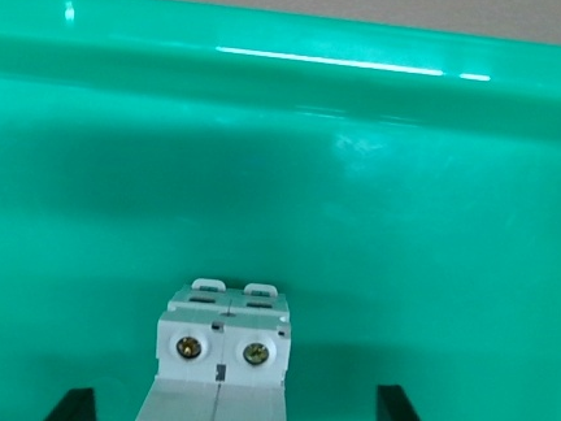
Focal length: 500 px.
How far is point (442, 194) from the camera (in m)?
0.17
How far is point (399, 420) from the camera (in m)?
0.13
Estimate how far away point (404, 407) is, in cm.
13.4
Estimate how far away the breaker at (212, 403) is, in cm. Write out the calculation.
Actual size ≈ 3.5 cm
Opposite edges: (146, 400), (285, 407)
Size in pixels = √((285 - 146)² + (407 - 400)²) = 139 px
Depth = focal length × actual size / size in pixels = 500 × 3.5 / 139 = 12.6 cm
